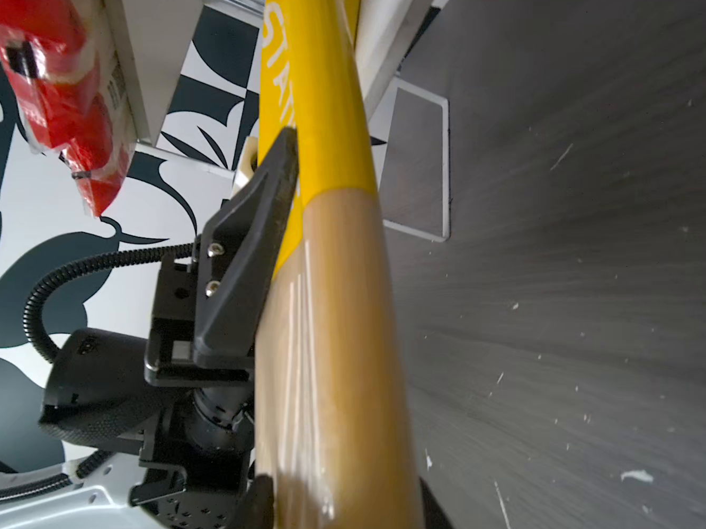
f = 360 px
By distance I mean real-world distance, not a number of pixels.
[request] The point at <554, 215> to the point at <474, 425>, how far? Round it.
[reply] Around 18cm, point to point.
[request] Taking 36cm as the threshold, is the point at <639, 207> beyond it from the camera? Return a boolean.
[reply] False
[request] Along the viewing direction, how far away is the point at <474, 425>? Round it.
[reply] 31cm.
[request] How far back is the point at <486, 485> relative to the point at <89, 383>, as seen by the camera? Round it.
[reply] It's 10cm farther away.
